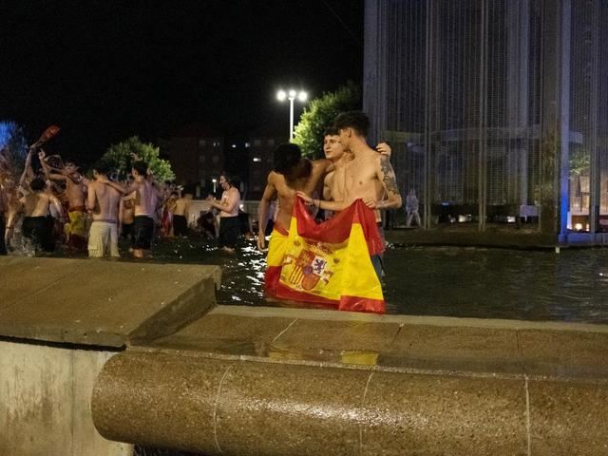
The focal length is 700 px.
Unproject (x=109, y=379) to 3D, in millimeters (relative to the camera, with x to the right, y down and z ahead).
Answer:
(-971, 758, 3497)

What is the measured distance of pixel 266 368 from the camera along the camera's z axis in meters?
3.32

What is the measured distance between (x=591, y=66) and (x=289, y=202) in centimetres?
1121

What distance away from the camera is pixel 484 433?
2.87 m

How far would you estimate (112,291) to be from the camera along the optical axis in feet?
14.2

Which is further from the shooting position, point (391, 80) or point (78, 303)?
point (391, 80)

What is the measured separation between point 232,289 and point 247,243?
10.9m

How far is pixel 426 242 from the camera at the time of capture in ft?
52.8

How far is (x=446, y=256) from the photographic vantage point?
44.0 ft

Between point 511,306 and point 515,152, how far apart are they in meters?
9.95

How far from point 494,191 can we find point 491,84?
250 centimetres

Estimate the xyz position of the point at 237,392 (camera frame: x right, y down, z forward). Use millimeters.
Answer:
(-306, 765, 3238)

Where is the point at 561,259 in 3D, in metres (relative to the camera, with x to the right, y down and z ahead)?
(4.71, 0.58, 12.67)

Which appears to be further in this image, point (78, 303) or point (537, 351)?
point (78, 303)

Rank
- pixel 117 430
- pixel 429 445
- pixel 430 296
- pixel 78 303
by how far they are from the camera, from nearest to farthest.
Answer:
pixel 429 445
pixel 117 430
pixel 78 303
pixel 430 296

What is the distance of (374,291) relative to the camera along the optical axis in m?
5.67

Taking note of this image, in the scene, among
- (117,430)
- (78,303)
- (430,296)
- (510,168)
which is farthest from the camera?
(510,168)

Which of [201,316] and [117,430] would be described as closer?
[117,430]

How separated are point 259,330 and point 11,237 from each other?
14205 mm

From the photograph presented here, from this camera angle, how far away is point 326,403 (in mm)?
3093

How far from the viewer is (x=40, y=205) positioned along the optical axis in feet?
45.8

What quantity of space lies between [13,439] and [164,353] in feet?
3.84

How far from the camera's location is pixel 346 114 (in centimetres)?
660
